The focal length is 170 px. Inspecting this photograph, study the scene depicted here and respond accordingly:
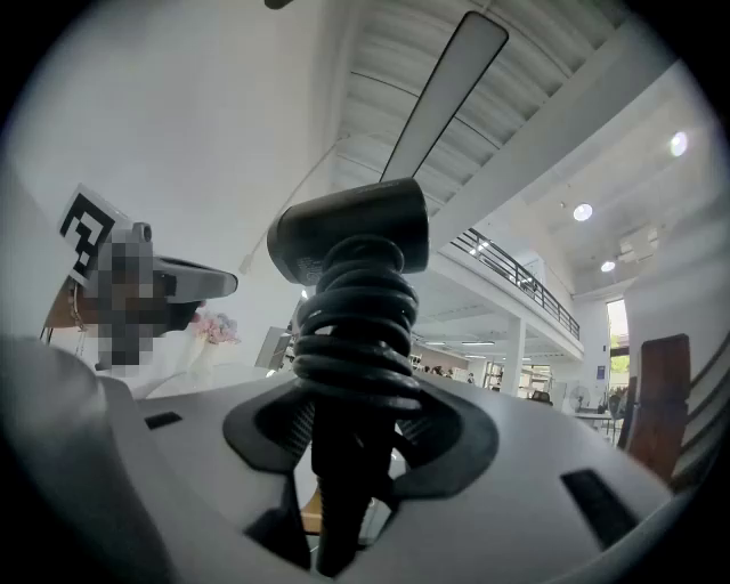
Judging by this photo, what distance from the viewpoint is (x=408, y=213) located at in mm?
98

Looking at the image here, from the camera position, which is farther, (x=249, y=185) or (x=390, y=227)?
(x=249, y=185)

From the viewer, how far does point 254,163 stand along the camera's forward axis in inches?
20.45

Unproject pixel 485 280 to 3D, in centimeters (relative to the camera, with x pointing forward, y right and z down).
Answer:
(232.7, 186.6, -13.4)

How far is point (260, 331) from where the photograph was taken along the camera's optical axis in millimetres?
1392

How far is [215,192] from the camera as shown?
40.9cm

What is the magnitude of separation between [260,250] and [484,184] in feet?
5.255

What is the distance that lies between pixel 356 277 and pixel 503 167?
4.828 feet

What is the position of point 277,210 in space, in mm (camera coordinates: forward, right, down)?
(886, -493, -451)

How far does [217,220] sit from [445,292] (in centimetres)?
335.2

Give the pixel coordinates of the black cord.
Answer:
(358, 319)

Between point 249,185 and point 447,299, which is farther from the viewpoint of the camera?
point 447,299

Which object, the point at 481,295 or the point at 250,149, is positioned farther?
the point at 481,295

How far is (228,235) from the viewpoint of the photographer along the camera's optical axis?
1.888ft

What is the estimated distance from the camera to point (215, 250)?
531mm

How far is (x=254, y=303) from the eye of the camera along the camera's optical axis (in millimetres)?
1086

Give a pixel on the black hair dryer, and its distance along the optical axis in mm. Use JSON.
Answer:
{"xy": [347, 234], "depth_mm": 107}

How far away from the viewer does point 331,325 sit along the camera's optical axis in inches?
2.96
